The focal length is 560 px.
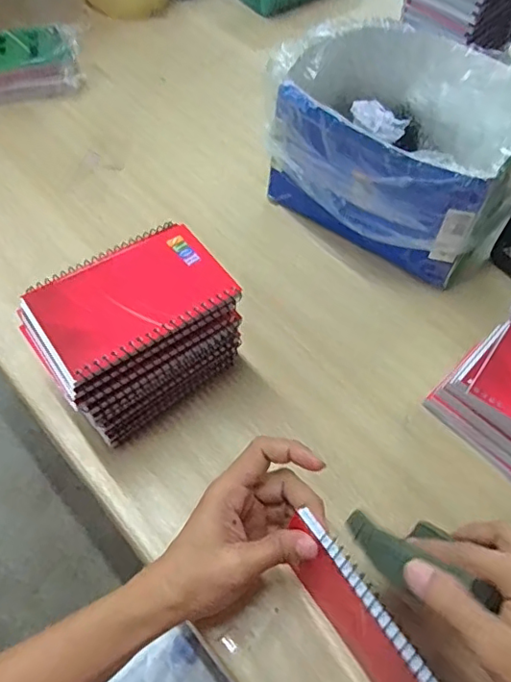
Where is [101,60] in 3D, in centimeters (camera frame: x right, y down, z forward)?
(-21.8, -39.8, 78.0)

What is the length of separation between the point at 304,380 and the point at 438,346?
0.137 metres

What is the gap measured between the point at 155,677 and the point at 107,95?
2.169 feet

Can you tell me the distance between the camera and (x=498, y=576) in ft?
1.017

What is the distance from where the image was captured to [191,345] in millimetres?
410

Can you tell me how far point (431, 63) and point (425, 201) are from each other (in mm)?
216

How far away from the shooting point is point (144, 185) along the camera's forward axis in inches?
24.69

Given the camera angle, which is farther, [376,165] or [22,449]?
[22,449]

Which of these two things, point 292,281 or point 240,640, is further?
point 292,281

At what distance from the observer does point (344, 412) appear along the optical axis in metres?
0.484

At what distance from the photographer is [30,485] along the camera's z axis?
138.4cm

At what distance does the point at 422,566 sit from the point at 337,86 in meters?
0.508

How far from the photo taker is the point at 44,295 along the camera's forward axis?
39.5cm

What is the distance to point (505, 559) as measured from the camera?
312mm

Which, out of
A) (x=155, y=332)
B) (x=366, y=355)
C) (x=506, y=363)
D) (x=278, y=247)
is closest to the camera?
(x=155, y=332)

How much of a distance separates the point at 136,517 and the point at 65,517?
3.340 ft

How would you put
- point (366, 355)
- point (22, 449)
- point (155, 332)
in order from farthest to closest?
point (22, 449)
point (366, 355)
point (155, 332)

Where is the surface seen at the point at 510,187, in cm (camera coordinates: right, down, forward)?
(22.8, -13.7, 49.2)

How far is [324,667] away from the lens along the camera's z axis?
380 mm

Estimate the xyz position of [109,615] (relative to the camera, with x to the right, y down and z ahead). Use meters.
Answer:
(-0.089, 0.166, 0.350)

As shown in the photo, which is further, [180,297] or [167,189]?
[167,189]

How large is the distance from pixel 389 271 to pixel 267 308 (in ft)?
0.499

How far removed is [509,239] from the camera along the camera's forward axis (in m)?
0.557
